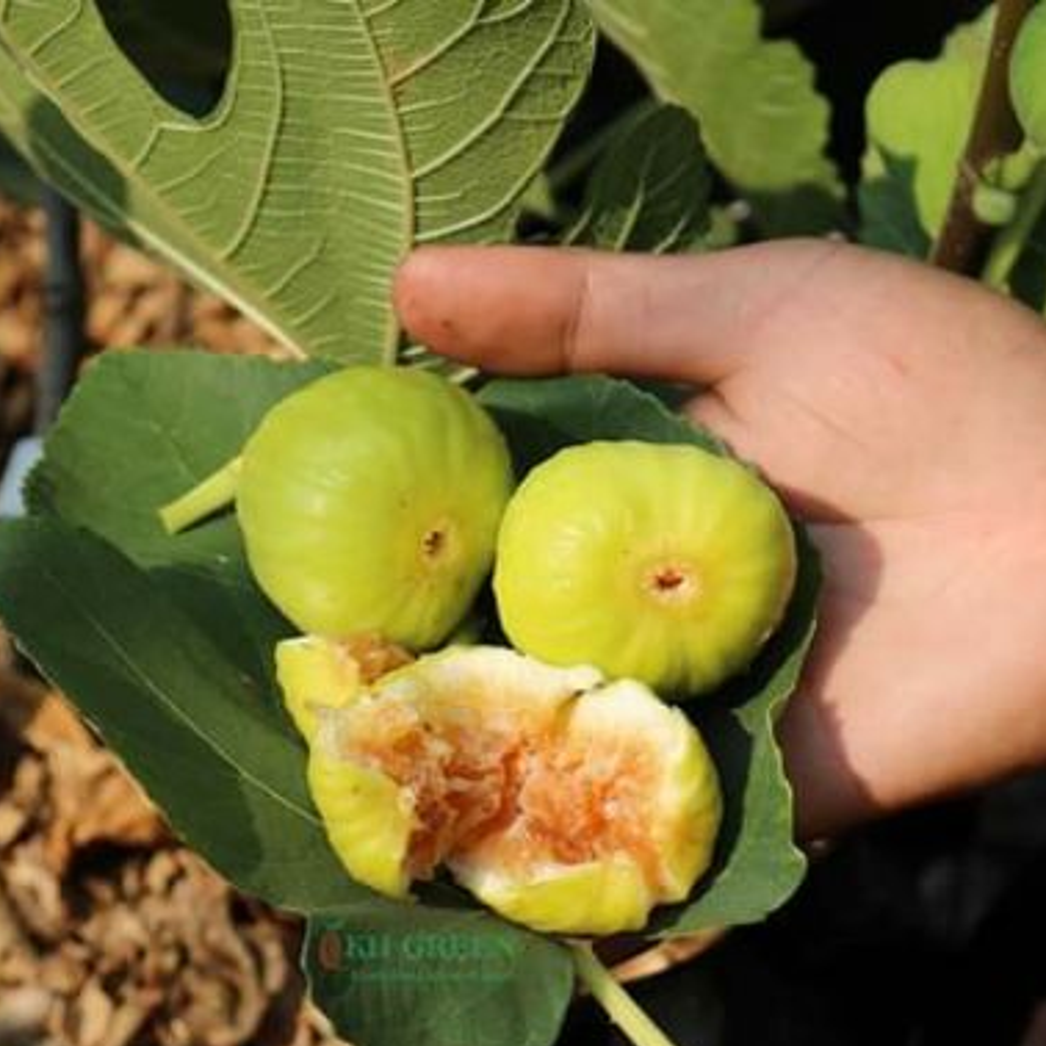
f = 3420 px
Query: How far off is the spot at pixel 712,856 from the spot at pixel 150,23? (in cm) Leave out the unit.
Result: 18.5
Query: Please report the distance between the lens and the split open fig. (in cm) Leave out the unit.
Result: 56.6
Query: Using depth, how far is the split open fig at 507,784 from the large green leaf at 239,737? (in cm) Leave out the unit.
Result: 4.6
